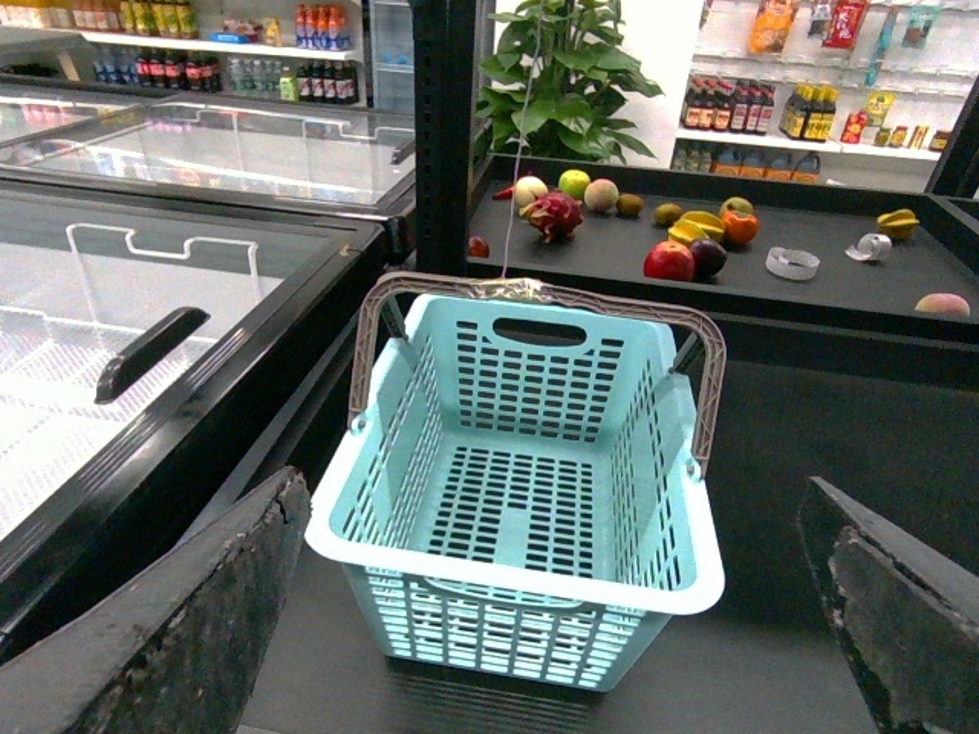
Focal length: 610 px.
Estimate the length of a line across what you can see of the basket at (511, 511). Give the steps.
Actual span: about 28.6 cm
Opposite edges: (340, 447), (709, 511)
Span in pixels = sqrt((709 - 340)^2 + (511 - 447)^2) = 375 px
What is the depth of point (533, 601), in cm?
42.1
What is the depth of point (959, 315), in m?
1.019
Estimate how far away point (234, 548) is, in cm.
7.9
